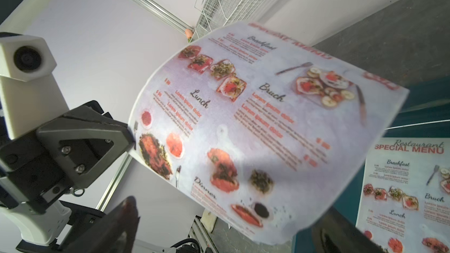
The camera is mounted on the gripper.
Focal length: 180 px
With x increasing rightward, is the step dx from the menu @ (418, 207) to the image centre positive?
no

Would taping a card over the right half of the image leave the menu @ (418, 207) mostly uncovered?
no

